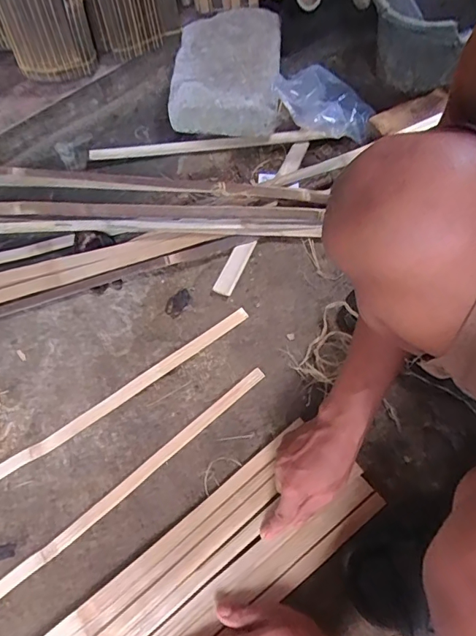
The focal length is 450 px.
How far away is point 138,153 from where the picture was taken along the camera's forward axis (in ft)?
2.77

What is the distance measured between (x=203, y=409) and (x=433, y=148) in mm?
469

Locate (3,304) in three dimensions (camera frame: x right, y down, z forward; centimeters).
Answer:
(-36.2, -2.1, 70.1)

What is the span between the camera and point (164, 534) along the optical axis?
56.2 cm

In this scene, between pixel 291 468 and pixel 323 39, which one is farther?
pixel 323 39

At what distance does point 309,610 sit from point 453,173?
1.634 ft

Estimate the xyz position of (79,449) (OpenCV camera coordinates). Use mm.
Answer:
(-211, 175, 607)

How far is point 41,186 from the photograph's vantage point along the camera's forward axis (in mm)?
756

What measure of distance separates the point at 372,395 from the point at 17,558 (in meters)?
0.47

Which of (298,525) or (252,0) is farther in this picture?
(252,0)

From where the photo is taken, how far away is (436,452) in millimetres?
610

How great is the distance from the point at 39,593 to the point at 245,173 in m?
0.72

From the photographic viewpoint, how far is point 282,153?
2.877ft

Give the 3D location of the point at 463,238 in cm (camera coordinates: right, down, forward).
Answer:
(12.1, -4.3, 24.4)

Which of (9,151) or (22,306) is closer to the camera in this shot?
(22,306)

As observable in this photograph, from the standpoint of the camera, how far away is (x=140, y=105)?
0.92 metres

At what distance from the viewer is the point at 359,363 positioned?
1.655 ft

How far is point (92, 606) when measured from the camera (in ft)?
1.71

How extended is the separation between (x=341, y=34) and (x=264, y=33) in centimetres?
22.7

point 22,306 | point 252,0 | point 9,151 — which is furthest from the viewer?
point 252,0

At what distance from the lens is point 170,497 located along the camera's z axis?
0.58m

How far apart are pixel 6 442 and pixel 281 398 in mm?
384

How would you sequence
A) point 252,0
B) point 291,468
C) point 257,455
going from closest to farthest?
point 291,468 → point 257,455 → point 252,0
